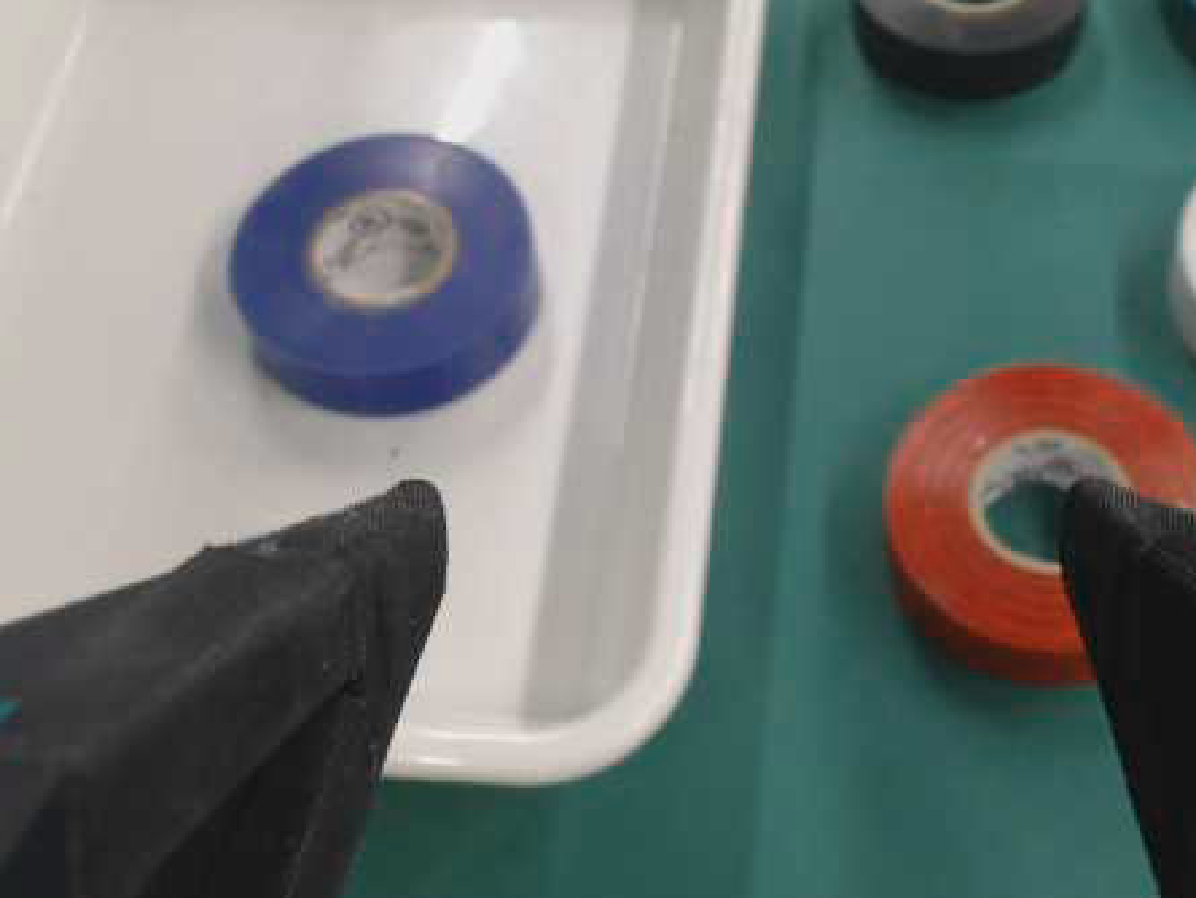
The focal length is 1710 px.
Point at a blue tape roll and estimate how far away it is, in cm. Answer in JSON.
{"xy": [385, 270], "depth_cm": 43.2}
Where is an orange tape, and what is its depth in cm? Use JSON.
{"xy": [1011, 426], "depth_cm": 39.2}
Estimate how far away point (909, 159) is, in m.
0.460
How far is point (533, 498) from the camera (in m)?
0.406
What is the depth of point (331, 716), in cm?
14.2
